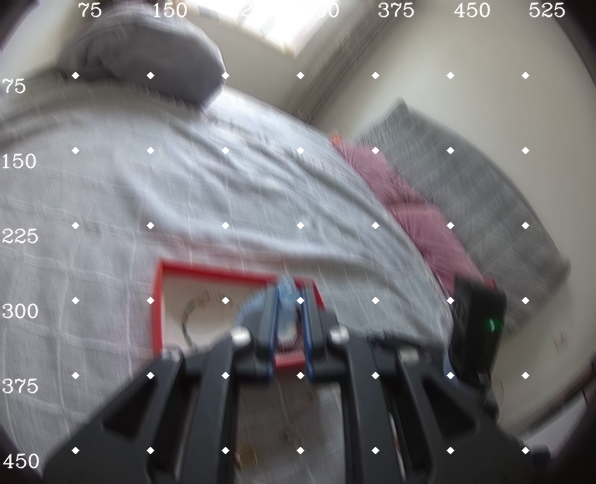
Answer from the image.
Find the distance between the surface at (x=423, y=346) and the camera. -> 17.9 centimeters
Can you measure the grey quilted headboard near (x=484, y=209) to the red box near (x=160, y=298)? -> 142.1 centimeters
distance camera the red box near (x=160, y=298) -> 16.0 centimeters
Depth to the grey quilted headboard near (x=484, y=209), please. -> 91.5 centimeters
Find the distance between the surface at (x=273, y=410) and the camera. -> 17.9 centimeters
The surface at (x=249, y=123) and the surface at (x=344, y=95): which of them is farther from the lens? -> the surface at (x=344, y=95)
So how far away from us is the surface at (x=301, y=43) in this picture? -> 176.3 centimeters
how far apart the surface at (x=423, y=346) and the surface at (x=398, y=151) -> 155.2 centimeters
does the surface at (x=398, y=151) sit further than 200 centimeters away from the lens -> no
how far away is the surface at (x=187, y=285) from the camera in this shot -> 18.7 centimeters
